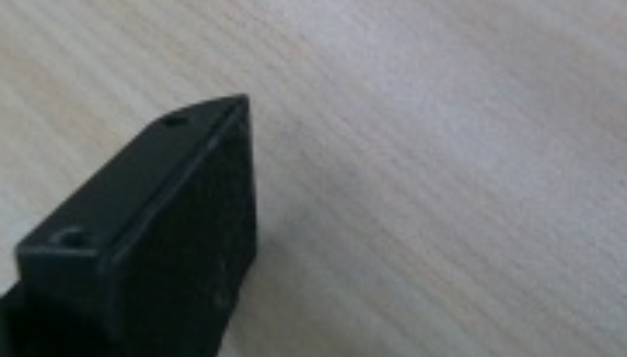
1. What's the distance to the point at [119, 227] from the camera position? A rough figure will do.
7 centimeters or so.
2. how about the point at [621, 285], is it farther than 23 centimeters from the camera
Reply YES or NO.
NO
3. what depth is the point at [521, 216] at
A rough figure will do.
Roughly 10 centimeters from the viewpoint.
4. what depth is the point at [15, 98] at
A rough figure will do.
Roughly 13 centimeters.
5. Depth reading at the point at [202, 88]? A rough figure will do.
12 centimeters, roughly.
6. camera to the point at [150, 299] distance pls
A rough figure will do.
About 7 centimeters.
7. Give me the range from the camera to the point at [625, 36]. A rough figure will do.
11 centimeters from the camera.
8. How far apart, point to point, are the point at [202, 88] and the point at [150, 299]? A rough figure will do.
They're about 6 centimeters apart.
